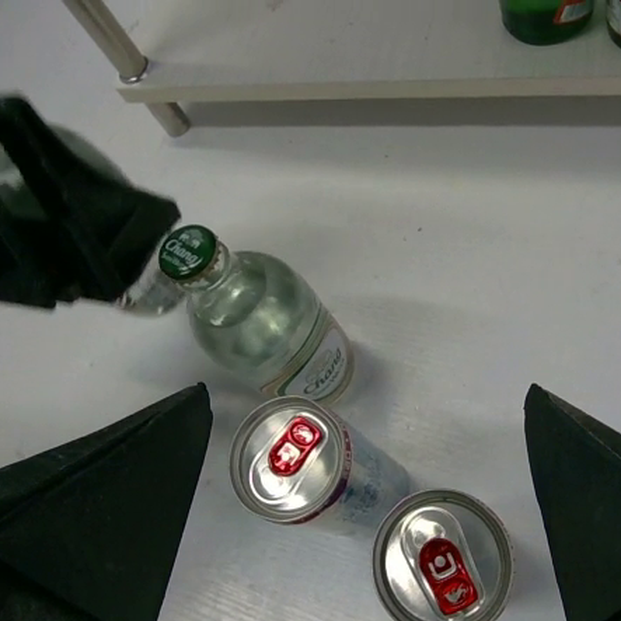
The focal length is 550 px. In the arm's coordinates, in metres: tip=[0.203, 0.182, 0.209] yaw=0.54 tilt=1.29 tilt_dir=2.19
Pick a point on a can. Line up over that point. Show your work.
Can: at (443, 550)
Where the gripper would land: (465, 495)
Offset right in the image ≈ 0.008 m (measured in the arm's xy plane; from this camera angle, the point appears left of the landing spot)
Offset up in the image ≈ -0.035 m
Image right, in the arm's axes = (cos(yaw), sin(yaw)) = (cos(0.54), sin(0.54)) = (0.858, 0.514)
Image up, in the arm's axes = (-sin(yaw), cos(yaw)) = (-0.514, 0.858)
Move = offset right × image right + offset up × image up = 0.008 × (0.858, 0.514) + (-0.035) × (-0.514, 0.858) = (0.025, -0.026) m
Target = tip + move = (0.203, 0.182) + (0.025, -0.026) = (0.228, 0.156) m
Distance to move = √(0.025² + (-0.026)²) = 0.036 m
Already lined up (within 0.02 m)? 0.036 ≥ 0.02, so no
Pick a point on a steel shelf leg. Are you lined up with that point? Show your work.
Steel shelf leg: at (178, 122)
Where the gripper would land: (465, 495)
Offset right in the image ≈ -0.242 m
Offset up in the image ≈ 0.332 m
Image right, in the arm's axes = (cos(yaw), sin(yaw)) = (cos(0.54), sin(0.54)) = (0.858, 0.514)
Image up, in the arm's axes = (-sin(yaw), cos(yaw)) = (-0.514, 0.858)
Move = offset right × image right + offset up × image up = -0.242 × (0.858, 0.514) + 0.332 × (-0.514, 0.858) = (-0.378, 0.160) m
Target = tip + move = (0.203, 0.182) + (-0.378, 0.160) = (-0.175, 0.342) m
Distance to move = √((-0.378)² + 0.160²) = 0.410 m
Lined up (within 0.02 m)? 0.410 ≥ 0.02, so no
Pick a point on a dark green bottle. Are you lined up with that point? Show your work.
Dark green bottle: at (527, 24)
Where the gripper would land: (465, 495)
Offset right in the image ≈ 0.066 m
Offset up in the image ≈ 0.283 m
Image right, in the arm's axes = (cos(yaw), sin(yaw)) = (cos(0.54), sin(0.54)) = (0.858, 0.514)
Image up, in the arm's axes = (-sin(yaw), cos(yaw)) = (-0.514, 0.858)
Move = offset right × image right + offset up × image up = 0.066 × (0.858, 0.514) + 0.283 × (-0.514, 0.858) = (-0.089, 0.277) m
Target = tip + move = (0.203, 0.182) + (-0.089, 0.277) = (0.114, 0.459) m
Distance to move = √((-0.089)² + 0.277²) = 0.291 m
Lined up (within 0.02 m)? 0.291 ≥ 0.02, so no
